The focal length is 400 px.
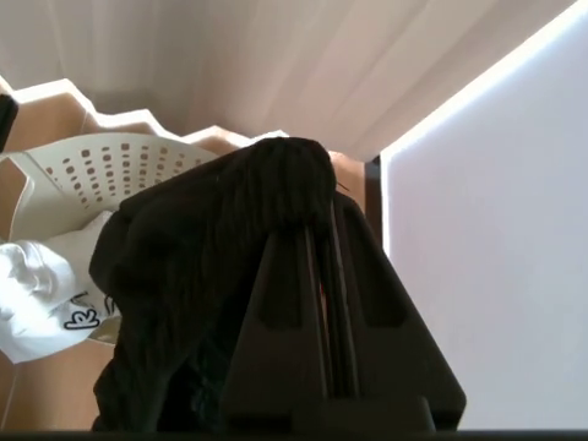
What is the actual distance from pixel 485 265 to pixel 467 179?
210mm

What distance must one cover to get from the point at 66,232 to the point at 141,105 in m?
0.40

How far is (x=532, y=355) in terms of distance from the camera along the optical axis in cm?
70.3

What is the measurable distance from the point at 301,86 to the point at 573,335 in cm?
74.9

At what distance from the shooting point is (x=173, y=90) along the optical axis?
3.209 ft

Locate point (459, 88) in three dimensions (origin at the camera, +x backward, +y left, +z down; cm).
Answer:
(-97.4, -40.9, -32.3)

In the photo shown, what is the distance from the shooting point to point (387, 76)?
36.69 inches

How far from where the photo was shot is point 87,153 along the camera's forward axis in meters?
0.72

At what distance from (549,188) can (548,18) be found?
0.34 m

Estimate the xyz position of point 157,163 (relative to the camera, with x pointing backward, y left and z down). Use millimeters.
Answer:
(-828, 286, -120)

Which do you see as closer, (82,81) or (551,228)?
(551,228)

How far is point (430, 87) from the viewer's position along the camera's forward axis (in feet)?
3.19

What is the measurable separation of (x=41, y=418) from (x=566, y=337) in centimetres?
100.0

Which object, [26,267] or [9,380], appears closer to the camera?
[26,267]

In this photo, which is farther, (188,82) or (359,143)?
(359,143)

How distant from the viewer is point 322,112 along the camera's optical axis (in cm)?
106.8

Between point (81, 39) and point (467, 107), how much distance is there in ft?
2.90

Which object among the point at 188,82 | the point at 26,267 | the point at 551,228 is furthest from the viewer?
the point at 188,82

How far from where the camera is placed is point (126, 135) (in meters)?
0.72

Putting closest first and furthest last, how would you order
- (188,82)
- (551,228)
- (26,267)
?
(26,267), (551,228), (188,82)

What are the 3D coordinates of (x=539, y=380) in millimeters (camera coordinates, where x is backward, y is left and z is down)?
(-684, -426, 278)

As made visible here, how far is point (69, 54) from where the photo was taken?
0.87 m

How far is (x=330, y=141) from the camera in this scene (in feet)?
3.94
